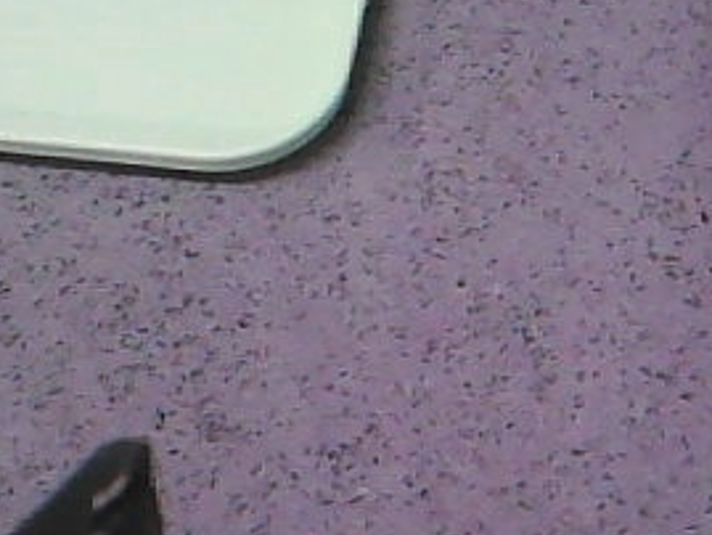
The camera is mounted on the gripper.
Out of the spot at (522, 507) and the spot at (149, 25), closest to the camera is the spot at (522, 507).
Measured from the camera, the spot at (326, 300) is 12.9 inches away.
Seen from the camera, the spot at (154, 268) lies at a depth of 13.2 inches.
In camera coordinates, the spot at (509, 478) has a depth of 11.8 inches.
